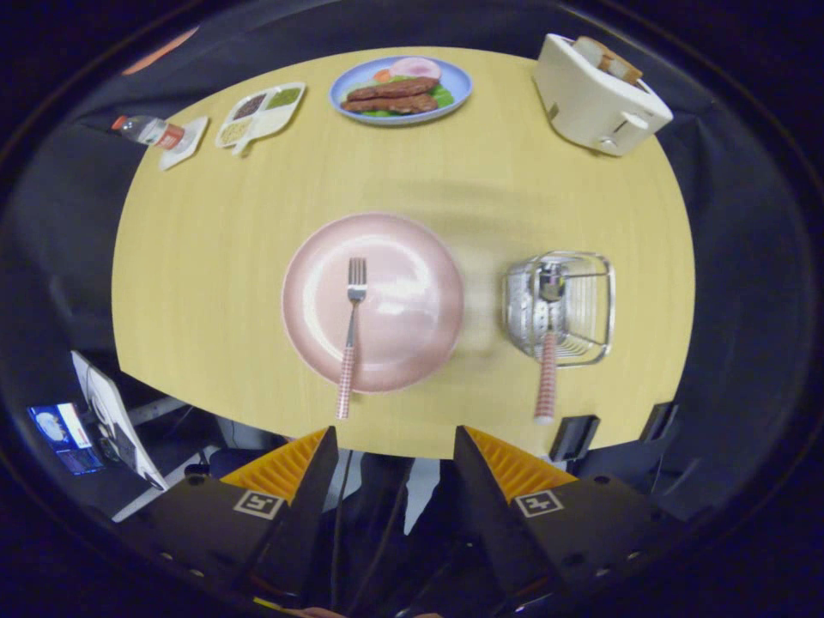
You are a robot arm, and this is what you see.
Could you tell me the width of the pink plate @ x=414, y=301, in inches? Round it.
8 inches.
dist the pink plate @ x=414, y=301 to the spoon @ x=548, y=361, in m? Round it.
0.15 meters.
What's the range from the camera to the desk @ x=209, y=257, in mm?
312 millimeters.
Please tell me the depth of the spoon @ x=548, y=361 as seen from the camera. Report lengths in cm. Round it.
18 centimeters.
